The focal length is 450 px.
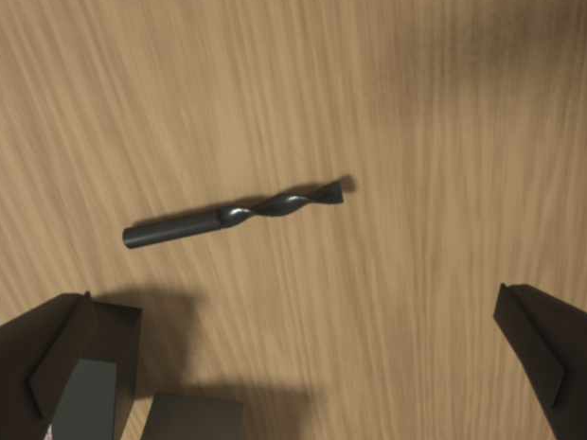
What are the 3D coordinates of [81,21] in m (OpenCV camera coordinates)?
(-0.088, -0.082, 0.185)

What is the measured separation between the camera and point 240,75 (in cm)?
19.6

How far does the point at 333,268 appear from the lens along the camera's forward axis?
0.796 ft

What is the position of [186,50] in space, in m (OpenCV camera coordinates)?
(-0.046, -0.073, 0.191)

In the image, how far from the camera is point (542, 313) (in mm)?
95

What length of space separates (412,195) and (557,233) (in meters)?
0.083

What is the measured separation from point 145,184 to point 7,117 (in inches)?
2.59

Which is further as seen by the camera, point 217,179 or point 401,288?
point 401,288

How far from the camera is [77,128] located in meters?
0.205

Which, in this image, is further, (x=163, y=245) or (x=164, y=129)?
(x=163, y=245)

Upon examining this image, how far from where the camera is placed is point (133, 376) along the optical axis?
265 millimetres

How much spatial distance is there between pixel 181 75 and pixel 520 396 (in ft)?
0.926

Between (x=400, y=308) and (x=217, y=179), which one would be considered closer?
(x=217, y=179)

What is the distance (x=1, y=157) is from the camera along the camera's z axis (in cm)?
21.1

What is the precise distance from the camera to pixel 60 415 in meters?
0.229

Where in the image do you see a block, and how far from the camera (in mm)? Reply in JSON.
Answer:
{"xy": [101, 383], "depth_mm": 219}

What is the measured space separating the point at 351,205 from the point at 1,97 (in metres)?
0.168

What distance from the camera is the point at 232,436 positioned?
0.262m
